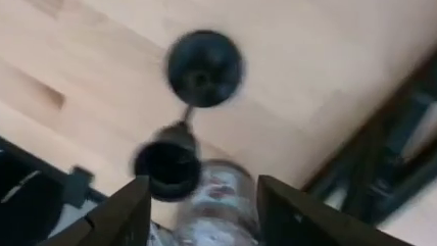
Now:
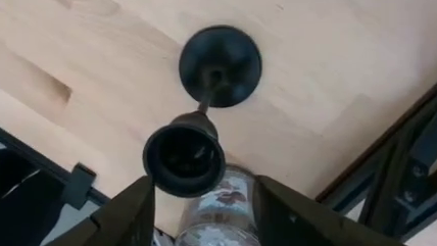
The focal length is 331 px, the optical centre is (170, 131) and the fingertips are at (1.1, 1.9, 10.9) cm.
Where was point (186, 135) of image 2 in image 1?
[168, 147]
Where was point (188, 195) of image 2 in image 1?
[174, 199]
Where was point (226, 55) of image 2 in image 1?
[209, 60]
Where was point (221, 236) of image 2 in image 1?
[213, 229]
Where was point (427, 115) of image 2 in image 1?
[398, 108]
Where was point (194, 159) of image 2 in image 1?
[179, 165]
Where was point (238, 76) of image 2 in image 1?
[221, 77]
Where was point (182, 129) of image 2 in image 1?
[164, 144]
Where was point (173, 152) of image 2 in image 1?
[158, 163]
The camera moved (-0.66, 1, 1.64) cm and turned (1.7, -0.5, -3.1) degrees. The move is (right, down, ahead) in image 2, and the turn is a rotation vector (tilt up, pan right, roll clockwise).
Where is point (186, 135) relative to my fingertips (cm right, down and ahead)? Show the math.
Same point in image 1: (168, 147)
Lens distortion: small
Without the rotation = (168, 147) rotated by (-1.7, 0.5, 3.1) degrees = (170, 157)
Parallax in y = 157 - 135 = 22 px
Pixels from centre = 157 - 131 = 26 px
Depth = (focal length * move down - pixels from centre * move ahead) / parallax = (331 * 1 - 26 * 1.64) / 22 = (331 - 42.64) / 22 = 288.36 / 22 = 13.1 cm
Right of the camera = (x - centre x) * depth / focal length = (186 - 170) * 13.1 / 331 = 0.6 cm
Down from the camera = (y - centre y) * depth / focal length = (135 - 131) * 13.1 / 331 = 0.2 cm
From the fingertips = (right, down, depth) - fingertips = (0.6, 0.2, 13.1) - (1.1, 1.9, 10.9) = (-0.5, -1.7, 2.2) cm
If I closed now, would that point be between the fingertips? no
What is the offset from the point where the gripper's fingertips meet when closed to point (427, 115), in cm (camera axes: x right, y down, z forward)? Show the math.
Same point in image 1: (398, 108)
Lens distortion: small
Without the rotation = (398, 108) rotated by (-1.7, 0.5, 3.1) degrees = (403, 130)
Parallax in x = 403 - 427 = -24 px
Pixels from centre = 403 - 170 = 233 px
Depth = (focal length * move right - pixels from centre * move ahead) / parallax = (331 * (-0.66) - 233 * 1.64) / (-24) = (-218.46 - 382.12) / (-24) = -600.58 / (-24) = 25.0 cm
Right of the camera: about 19.6 cm
Down from the camera: about -1.2 cm
From the fingertips = (right, down, depth) - fingertips = (19.6, -1.2, 25.0) - (1.1, 1.9, 10.9) = (18.5, -3.1, 14.1) cm
If I closed now, would that point be between the fingertips? no
